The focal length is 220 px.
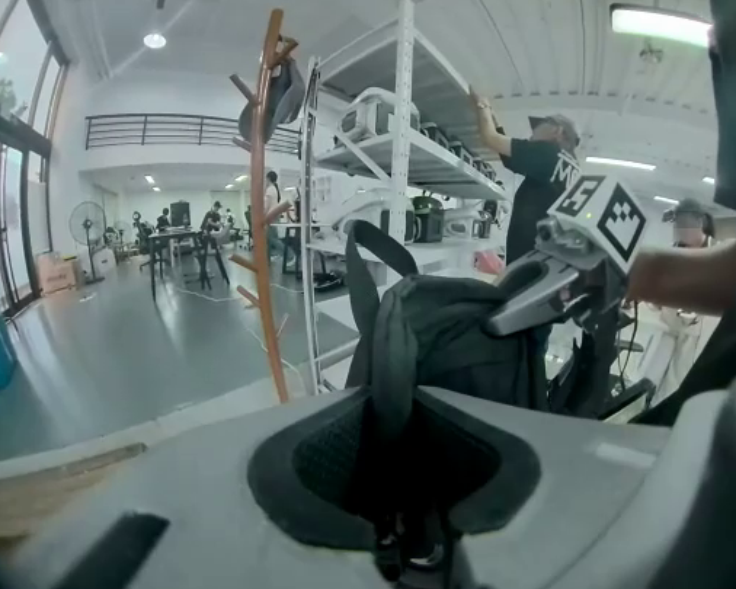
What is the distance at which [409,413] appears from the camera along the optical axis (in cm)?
9.8

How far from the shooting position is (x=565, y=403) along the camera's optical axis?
70.3 centimetres

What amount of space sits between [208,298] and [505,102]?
14.696 ft

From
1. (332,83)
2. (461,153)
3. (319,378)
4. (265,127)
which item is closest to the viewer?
(265,127)

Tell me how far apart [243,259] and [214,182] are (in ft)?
19.664

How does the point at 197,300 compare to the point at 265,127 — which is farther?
the point at 197,300

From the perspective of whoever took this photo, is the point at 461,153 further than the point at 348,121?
Yes

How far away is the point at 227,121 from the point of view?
4.090 meters

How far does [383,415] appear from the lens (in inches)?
3.95

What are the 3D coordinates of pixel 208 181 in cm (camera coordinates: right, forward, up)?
(-395.9, 441.1, 268.8)

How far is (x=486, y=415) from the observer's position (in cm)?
6.9

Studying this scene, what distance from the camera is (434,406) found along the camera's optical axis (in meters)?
0.087

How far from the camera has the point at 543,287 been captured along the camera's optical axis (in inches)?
6.45

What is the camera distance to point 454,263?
2588mm

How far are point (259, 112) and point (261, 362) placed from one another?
4.343 ft

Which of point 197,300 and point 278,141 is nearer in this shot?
point 197,300

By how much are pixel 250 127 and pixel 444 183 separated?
1355 mm

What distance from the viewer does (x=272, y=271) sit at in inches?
127.59

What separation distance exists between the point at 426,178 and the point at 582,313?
134.6 cm

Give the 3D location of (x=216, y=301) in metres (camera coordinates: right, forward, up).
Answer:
(-1.633, 2.149, -0.095)

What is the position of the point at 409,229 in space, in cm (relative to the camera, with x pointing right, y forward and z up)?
(19.5, 100.2, 31.2)

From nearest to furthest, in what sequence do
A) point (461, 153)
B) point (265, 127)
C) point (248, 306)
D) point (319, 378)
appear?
point (265, 127) → point (461, 153) → point (319, 378) → point (248, 306)

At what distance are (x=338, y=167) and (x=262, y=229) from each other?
32.14 inches
